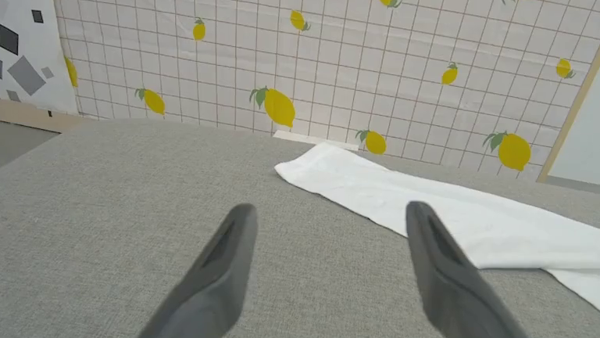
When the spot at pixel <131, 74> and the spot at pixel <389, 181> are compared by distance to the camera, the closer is the spot at pixel <389, 181>.
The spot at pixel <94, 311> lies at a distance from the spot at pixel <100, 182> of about 16 cm.
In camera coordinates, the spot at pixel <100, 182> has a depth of 36 cm.
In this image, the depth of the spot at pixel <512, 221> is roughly 35 cm.
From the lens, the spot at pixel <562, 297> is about 27 cm away.
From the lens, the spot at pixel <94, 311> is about 23 cm away.
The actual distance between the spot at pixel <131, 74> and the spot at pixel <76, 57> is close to 16 cm.
